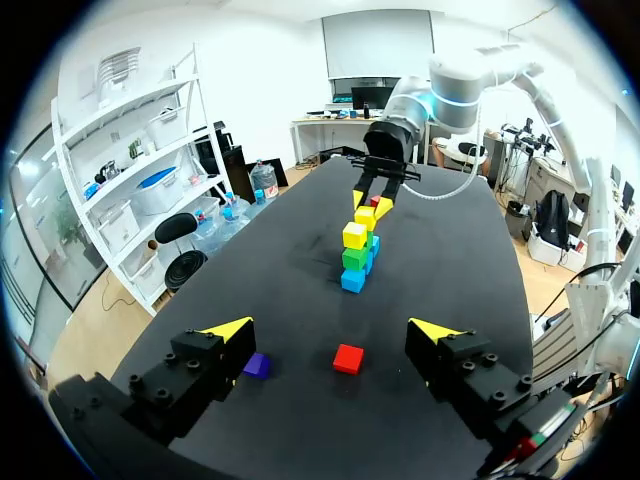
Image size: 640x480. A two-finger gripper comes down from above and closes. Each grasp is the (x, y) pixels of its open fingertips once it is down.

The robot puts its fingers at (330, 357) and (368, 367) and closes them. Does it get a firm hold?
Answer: Yes

